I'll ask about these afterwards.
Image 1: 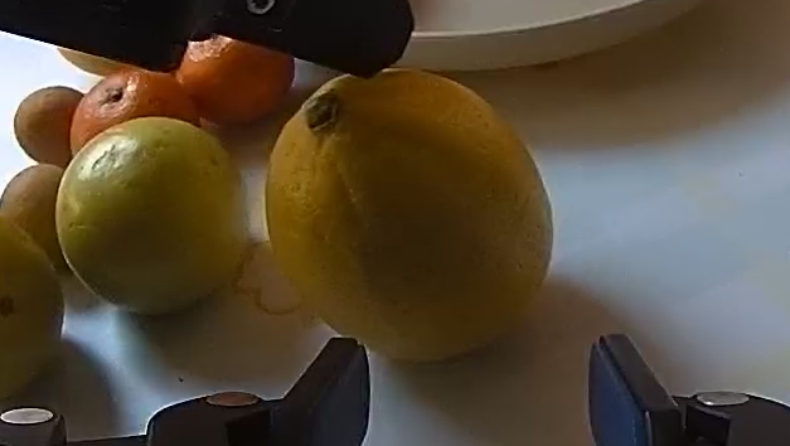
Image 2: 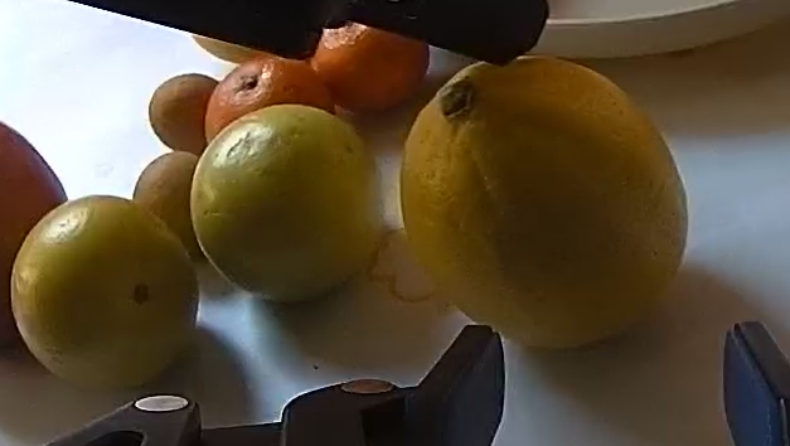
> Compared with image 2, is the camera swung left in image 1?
no
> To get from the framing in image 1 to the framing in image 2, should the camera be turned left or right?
left
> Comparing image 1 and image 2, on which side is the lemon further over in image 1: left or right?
left
